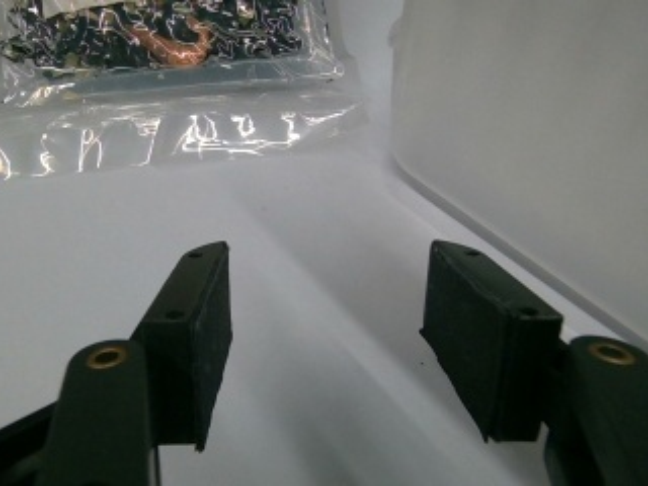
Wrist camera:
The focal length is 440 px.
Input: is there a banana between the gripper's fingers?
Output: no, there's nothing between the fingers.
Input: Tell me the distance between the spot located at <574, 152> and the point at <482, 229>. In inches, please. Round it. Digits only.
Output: 2
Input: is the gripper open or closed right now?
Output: it's open
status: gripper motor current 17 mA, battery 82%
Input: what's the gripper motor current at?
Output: 17 mA
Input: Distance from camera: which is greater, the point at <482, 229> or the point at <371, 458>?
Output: point at <482, 229>
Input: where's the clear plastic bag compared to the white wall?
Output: the clear plastic bag is to the left of the white wall.
